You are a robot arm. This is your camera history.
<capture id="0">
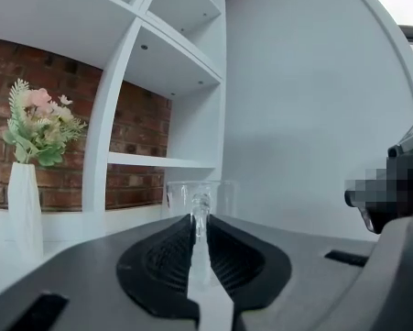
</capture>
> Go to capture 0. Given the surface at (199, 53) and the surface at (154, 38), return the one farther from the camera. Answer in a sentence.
I'd go with the surface at (199, 53).
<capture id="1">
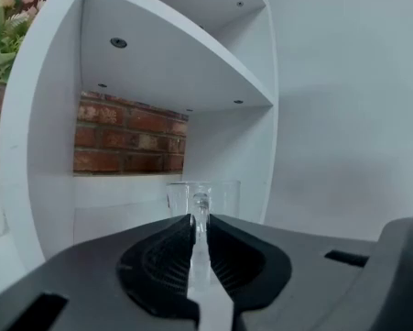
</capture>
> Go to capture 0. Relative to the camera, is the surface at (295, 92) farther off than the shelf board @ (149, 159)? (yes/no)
Yes
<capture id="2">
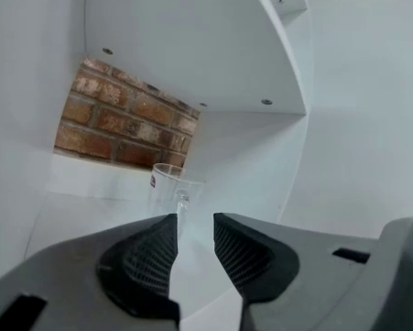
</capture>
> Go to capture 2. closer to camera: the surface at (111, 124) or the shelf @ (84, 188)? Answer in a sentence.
The shelf @ (84, 188) is closer to the camera.
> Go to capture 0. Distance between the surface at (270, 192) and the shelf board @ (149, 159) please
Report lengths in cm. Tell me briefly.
roughly 56.2 cm
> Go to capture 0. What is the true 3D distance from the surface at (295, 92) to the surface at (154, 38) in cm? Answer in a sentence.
That's roughly 61.5 cm.
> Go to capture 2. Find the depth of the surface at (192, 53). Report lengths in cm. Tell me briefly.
Roughly 10.9 cm from the viewpoint.
